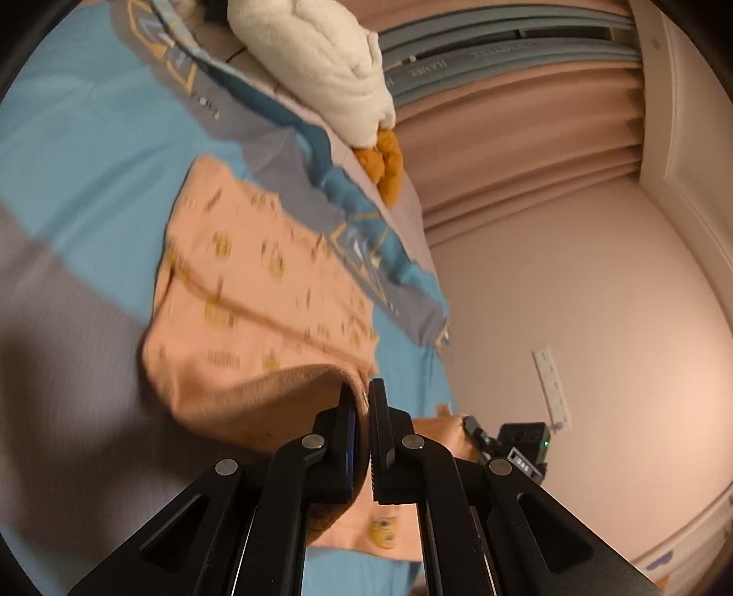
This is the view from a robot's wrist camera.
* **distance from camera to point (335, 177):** 491 millimeters
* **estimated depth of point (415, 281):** 769 millimeters
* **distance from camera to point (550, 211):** 1433 millimeters
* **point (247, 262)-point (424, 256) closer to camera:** Point (247, 262)
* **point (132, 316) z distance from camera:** 143 millimeters
